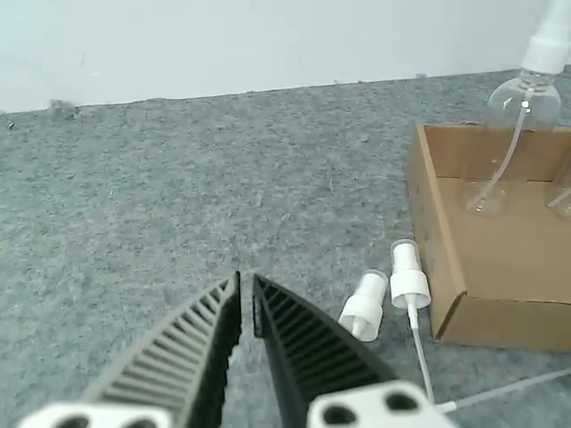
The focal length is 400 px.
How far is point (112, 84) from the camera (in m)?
0.45
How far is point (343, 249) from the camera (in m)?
0.29
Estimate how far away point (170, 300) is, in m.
0.27
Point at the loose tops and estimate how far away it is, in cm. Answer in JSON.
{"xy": [364, 308], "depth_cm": 23.4}
